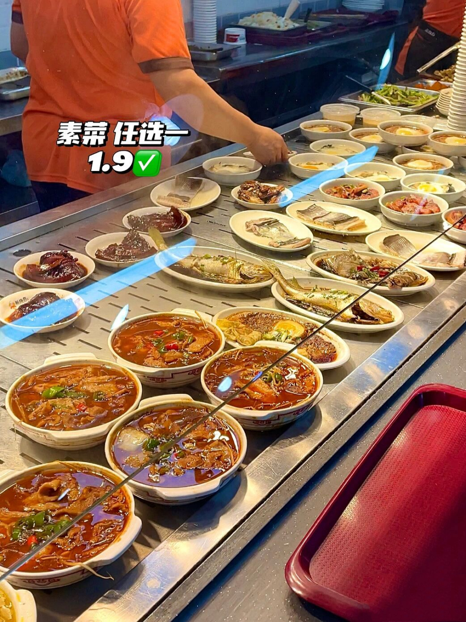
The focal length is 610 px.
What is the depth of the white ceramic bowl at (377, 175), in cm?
220.3
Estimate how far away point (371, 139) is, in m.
2.480
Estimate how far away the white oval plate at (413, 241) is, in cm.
191.1
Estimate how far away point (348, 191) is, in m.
1.991
